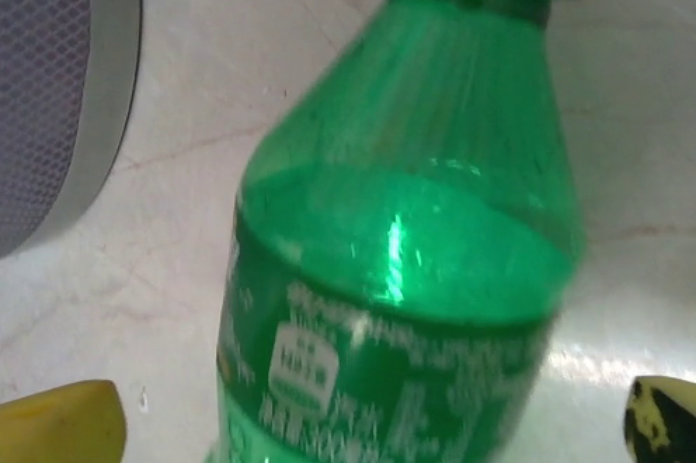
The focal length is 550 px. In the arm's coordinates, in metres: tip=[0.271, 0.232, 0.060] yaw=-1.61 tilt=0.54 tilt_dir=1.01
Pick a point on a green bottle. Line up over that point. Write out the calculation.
Green bottle: at (399, 324)
Spot straight below the gripper: (372, 407)
Gap right in the picture ≈ 0.009 m
Gap up in the picture ≈ 0.021 m
Picture right, in the arm's axes = (cos(yaw), sin(yaw)) = (cos(-1.61), sin(-1.61)) = (-0.039, -0.999)
Picture up, in the arm's axes = (-sin(yaw), cos(yaw)) = (0.999, -0.039)
Move = gap right · picture right + gap up · picture up = 0.009 · (-0.039, -0.999) + 0.021 · (0.999, -0.039) = (0.021, -0.010) m
Goal = tip + move = (0.271, 0.232) + (0.021, -0.010) = (0.292, 0.222) m
Distance to move = √(0.021² + (-0.010)²) = 0.023 m
Already lined up (within 0.02 m)? 0.023 ≥ 0.02, so no
